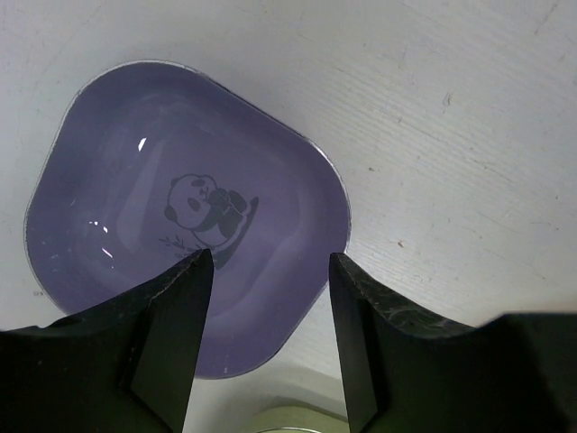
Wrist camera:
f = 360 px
- Tell me the distance from the viewpoint to point (114, 76). In mm, please. Answer in JSON.
- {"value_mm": 157}
- Can you measure point (43, 265) to point (29, 175), in mm? Answer in JSON.
- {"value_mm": 58}
- Need depth of point (43, 265) from the camera. In mm, please. Answer in JSON.
- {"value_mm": 180}
